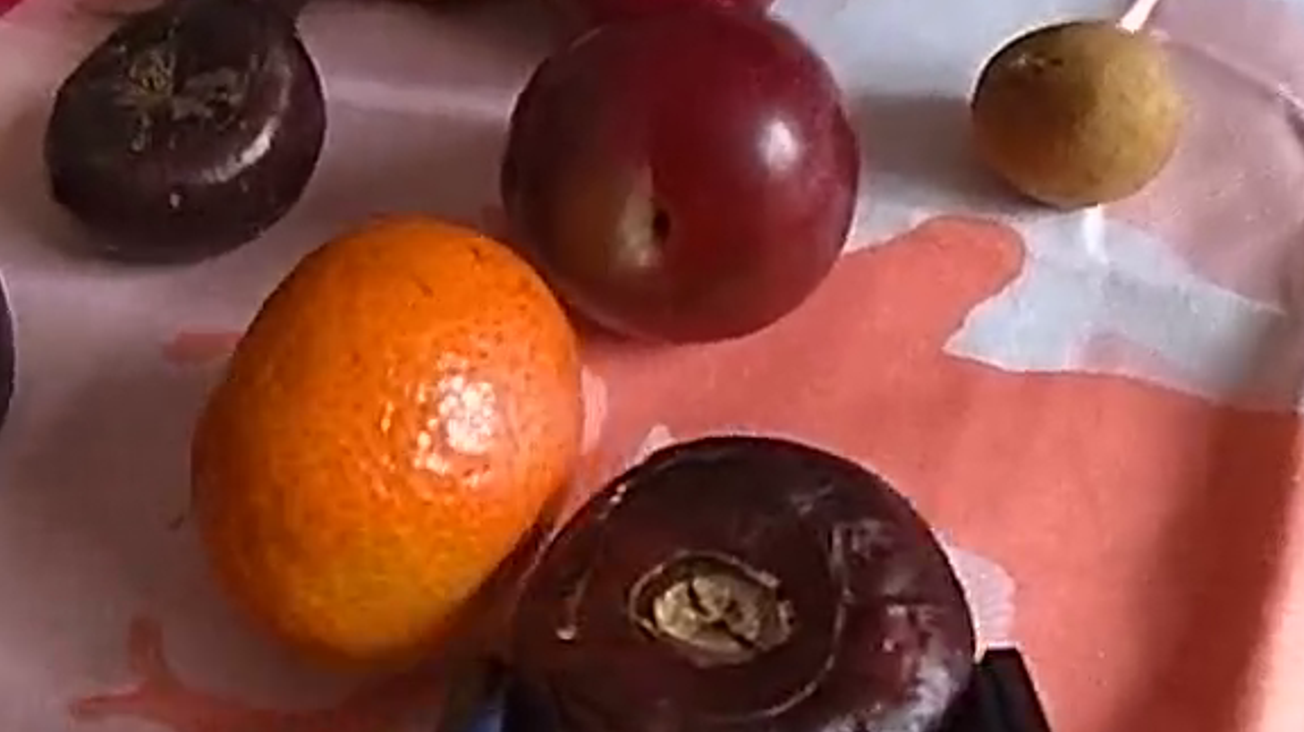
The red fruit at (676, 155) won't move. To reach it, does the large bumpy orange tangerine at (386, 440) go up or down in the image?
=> Up
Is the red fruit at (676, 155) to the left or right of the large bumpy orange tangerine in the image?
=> Right
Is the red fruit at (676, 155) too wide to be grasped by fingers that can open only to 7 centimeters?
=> No
